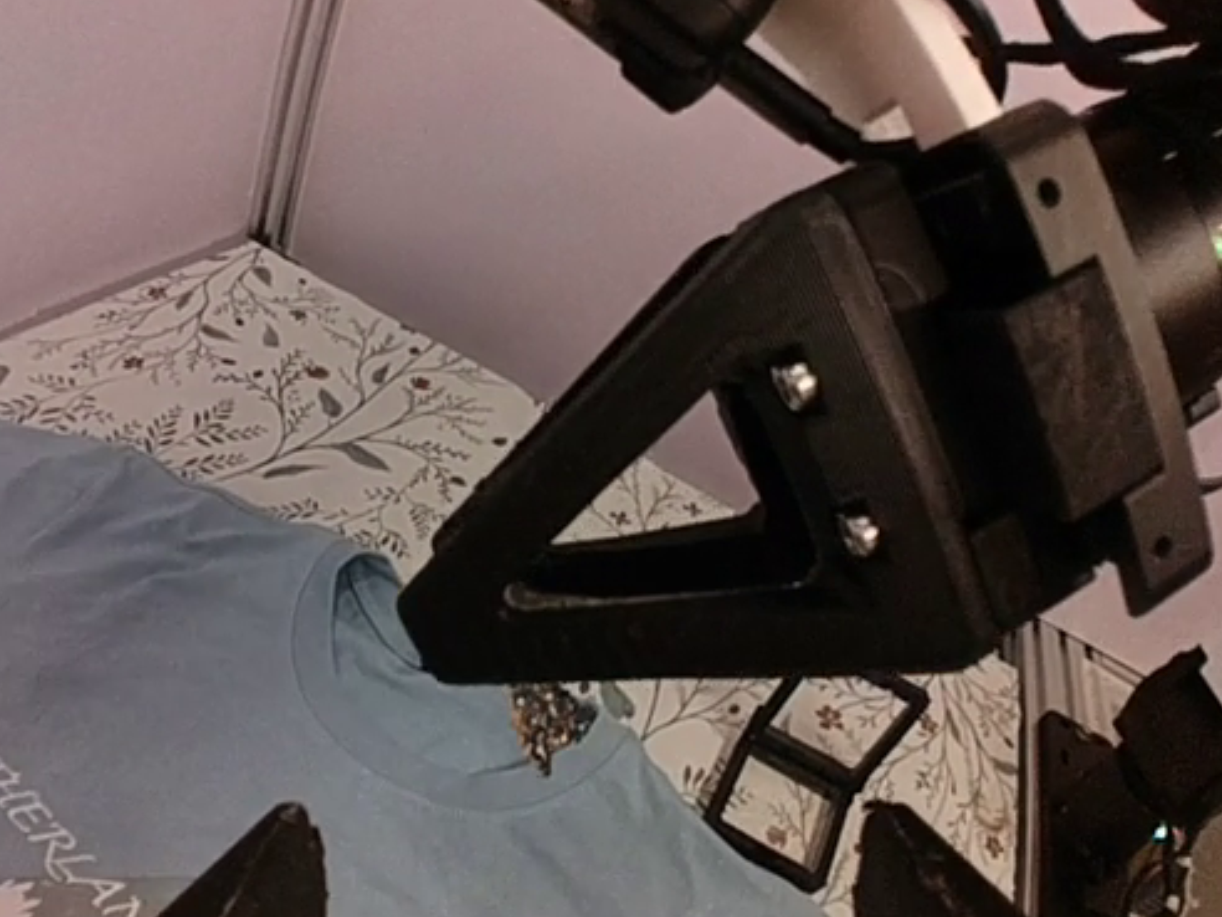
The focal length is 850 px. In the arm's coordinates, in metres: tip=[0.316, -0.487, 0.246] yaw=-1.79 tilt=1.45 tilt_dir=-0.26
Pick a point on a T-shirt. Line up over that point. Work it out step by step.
T-shirt: pixel (80, 662)
Spot straight below the gripper: below the image
Gap right in the image ~ -0.154 m
Gap up in the image ~ 0.159 m
Image right, in the arm's axes = (cos(yaw), sin(yaw)) = (cos(-1.79), sin(-1.79)) = (-0.217, -0.976)
Image up, in the arm's axes = (-sin(yaw), cos(yaw)) = (0.976, -0.217)
Move = gap right * image right + gap up * image up = -0.154 * (-0.217, -0.976) + 0.159 * (0.976, -0.217) = (0.189, 0.116) m
Goal = tip + move = (0.316, -0.487) + (0.189, 0.116) = (0.505, -0.371) m
Length of the move = sqrt(0.189**2 + 0.116**2) = 0.222 m
Lined up before moving (within 0.02 m)? 0.222 >= 0.02, so no
